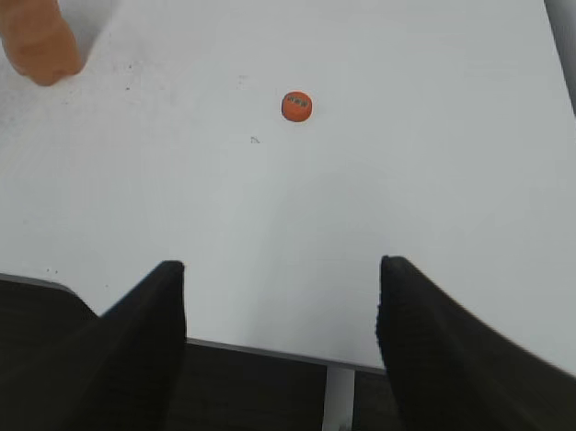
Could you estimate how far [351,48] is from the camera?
0.48 meters

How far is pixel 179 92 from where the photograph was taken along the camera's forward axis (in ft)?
1.41

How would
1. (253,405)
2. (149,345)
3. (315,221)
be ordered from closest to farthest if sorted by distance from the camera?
1. (149,345)
2. (315,221)
3. (253,405)

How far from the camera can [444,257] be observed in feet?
1.20

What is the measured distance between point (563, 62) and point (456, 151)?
0.23 meters

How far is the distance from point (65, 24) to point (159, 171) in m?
0.17

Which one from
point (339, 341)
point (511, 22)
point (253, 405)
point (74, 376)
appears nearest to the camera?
point (74, 376)

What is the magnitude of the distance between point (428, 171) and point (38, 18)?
0.36 metres

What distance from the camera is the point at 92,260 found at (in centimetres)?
34.1

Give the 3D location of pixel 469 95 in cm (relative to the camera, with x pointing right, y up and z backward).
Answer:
(18.4, 12.2, -45.6)

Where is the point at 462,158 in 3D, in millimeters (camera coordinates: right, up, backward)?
(160, 53, -415)

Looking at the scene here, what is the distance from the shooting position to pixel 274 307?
0.34 metres

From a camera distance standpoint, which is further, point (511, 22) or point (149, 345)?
point (511, 22)

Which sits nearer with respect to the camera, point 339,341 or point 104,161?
point 339,341

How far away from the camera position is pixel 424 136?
425mm

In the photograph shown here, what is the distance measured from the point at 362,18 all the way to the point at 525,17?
196 millimetres

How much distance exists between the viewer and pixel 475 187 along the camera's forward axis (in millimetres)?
401

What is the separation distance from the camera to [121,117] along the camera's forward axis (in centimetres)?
40.9

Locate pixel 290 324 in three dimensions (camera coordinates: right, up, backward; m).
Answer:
(0.002, -0.079, -0.330)

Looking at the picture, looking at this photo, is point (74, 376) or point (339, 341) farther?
point (339, 341)

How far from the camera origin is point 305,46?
473 millimetres

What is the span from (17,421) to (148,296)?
0.04 metres
